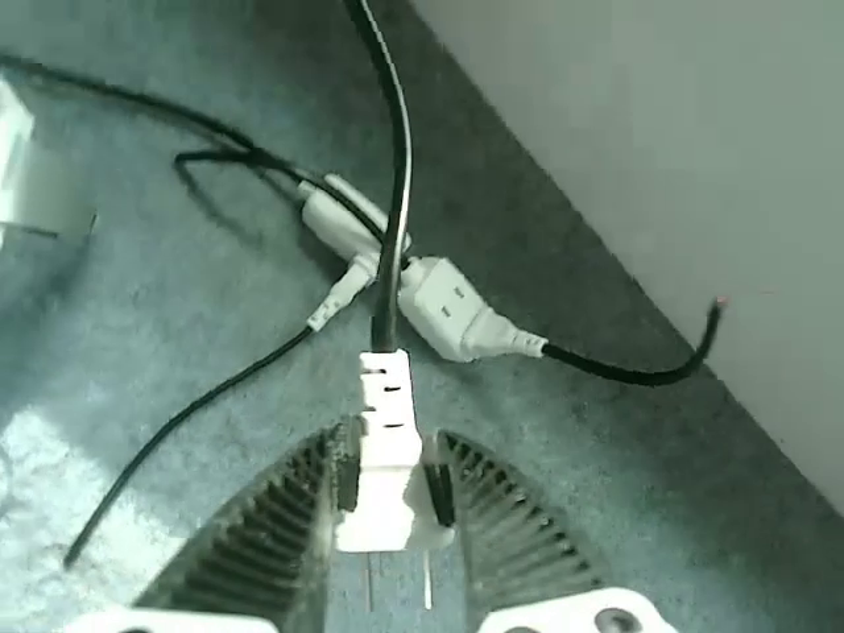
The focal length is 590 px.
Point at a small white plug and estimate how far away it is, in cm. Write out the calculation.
Position in the image: (441, 303)
Endpoints: (440, 353), (483, 301)
Span in pixels = sqrt((483 - 440)^2 + (353 - 301)^2) = 67 px
Physical span ≈ 3.3 cm
Depth = focal length * physical span / span in pixels = 590 * 3.3 / 67 = 29.1 cm
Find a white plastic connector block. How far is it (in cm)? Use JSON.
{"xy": [338, 230], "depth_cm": 27.0}
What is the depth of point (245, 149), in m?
0.28
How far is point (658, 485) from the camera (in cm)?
34.7
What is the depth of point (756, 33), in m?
0.24
